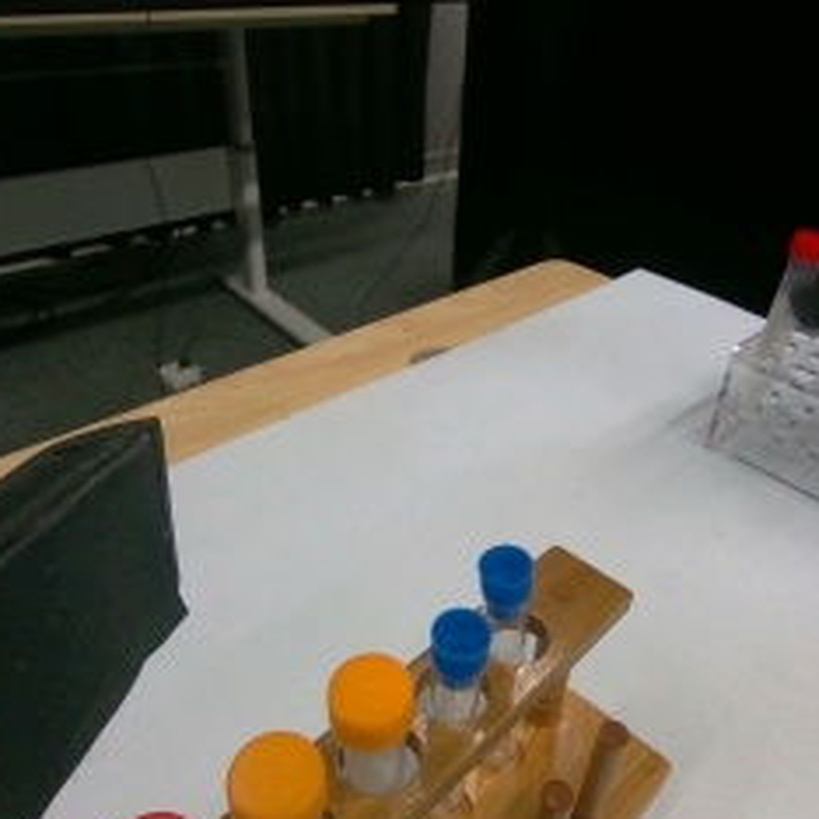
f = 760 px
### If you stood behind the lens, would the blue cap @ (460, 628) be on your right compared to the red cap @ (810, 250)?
no

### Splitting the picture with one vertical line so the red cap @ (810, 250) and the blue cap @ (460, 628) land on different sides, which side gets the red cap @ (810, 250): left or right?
right

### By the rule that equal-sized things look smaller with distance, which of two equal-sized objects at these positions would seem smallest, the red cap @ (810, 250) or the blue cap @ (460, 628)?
the red cap

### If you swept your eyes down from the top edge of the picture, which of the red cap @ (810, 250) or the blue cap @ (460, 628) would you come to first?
the red cap

